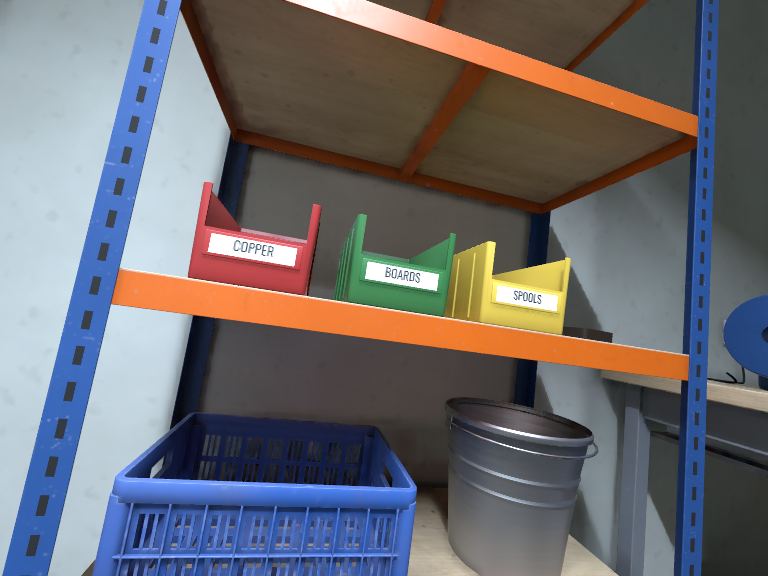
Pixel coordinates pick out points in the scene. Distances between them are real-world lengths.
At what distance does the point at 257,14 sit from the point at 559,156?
2.159 feet

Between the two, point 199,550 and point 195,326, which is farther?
point 195,326

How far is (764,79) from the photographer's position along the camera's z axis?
132.9 centimetres

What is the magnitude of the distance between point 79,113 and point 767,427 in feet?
5.45

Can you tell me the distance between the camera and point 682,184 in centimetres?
118.8

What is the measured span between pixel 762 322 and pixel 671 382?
22.6cm

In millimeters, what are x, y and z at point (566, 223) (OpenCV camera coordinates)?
(579, -205, 1064)

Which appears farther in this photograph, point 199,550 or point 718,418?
point 718,418

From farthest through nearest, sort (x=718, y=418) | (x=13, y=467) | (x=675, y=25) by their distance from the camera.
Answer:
(x=675, y=25), (x=718, y=418), (x=13, y=467)

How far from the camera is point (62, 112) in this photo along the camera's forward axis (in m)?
0.78

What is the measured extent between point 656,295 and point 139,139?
1416 mm

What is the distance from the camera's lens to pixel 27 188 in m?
0.75

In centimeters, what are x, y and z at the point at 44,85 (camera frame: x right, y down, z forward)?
(-78.1, -46.6, 77.2)

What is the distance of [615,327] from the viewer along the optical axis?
42.32 inches

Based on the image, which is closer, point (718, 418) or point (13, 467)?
point (13, 467)

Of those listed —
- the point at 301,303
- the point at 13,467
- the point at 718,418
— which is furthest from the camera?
the point at 718,418

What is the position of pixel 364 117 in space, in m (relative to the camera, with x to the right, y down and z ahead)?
(-0.042, -0.369, 0.726)

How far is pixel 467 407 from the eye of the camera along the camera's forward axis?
79.8 cm

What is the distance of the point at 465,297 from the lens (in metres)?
0.56

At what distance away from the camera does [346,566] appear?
1.770ft

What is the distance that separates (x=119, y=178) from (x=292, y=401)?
61.7cm

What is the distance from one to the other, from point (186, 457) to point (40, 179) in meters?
0.70

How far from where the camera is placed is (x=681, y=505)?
1.823ft
